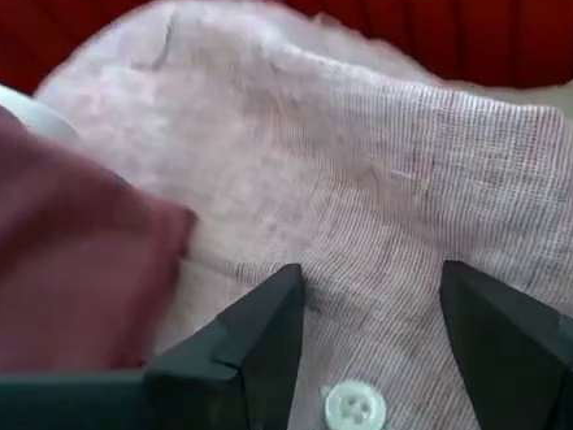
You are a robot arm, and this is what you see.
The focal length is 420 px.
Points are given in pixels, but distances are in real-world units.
point-to-point distance the spot at pixel (7, 64)–the spot at pixel (248, 240) = 0.285 meters
the spot at pixel (287, 137)/the spot at pixel (556, 260) farther from lens = the spot at pixel (287, 137)
spatial distance the spot at pixel (287, 137) to the spot at pixel (169, 308) = 0.062 meters
d(the spot at pixel (337, 242), the spot at pixel (556, 260)) = 0.053 meters
distance camera to the spot at pixel (248, 240) = 0.123 meters
